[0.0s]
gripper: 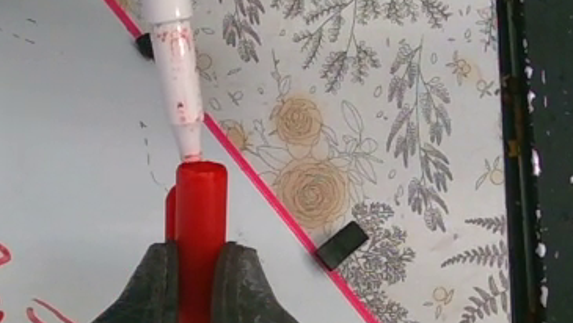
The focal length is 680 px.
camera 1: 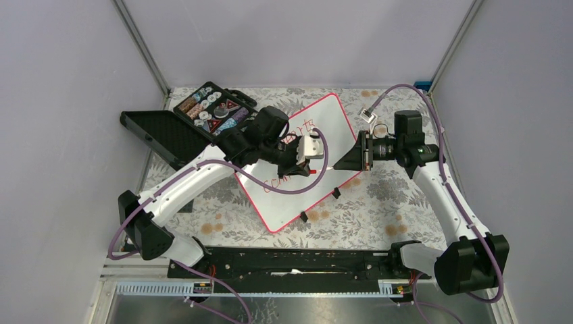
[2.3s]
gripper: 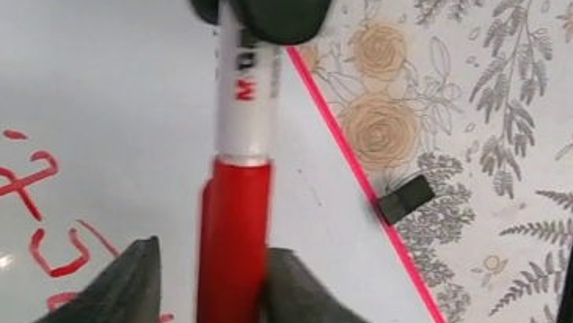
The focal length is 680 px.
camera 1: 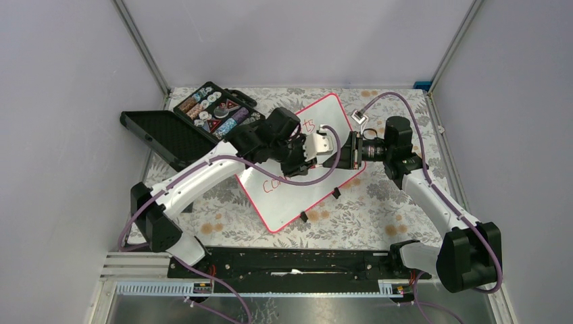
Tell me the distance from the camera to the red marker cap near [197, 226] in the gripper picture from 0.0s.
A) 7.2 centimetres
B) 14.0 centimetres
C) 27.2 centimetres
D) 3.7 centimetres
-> B
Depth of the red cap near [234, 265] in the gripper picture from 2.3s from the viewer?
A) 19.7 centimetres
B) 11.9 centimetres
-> B
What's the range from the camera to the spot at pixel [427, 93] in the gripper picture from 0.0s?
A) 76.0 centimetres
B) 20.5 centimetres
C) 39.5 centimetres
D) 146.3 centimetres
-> C
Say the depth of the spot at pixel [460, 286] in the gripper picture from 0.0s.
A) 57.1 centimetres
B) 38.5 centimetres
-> B
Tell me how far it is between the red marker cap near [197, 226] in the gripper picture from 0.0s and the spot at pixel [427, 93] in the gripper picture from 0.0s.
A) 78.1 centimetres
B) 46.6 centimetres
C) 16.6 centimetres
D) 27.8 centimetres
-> D
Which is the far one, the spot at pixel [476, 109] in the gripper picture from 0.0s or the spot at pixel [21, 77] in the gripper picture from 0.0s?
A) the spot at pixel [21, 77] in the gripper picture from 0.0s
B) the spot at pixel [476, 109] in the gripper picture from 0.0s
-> B
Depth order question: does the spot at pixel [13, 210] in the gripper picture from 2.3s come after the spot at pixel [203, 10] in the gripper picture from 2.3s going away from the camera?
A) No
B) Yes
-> B
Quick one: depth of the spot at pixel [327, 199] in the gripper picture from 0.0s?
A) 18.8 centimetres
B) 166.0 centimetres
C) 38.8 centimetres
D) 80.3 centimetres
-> C
